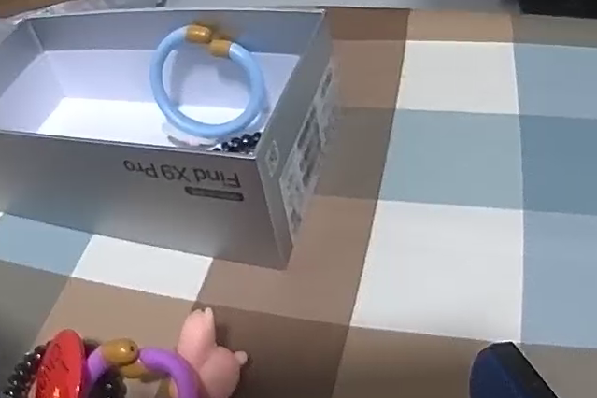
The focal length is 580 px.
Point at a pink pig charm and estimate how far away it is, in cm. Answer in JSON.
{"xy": [215, 366], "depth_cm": 18.5}
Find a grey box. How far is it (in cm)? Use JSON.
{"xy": [85, 172], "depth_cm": 23.1}
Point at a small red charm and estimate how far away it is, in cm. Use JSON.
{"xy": [59, 375], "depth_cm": 19.3}
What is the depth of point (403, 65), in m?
0.306
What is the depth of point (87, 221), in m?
0.262
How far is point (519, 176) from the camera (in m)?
0.233
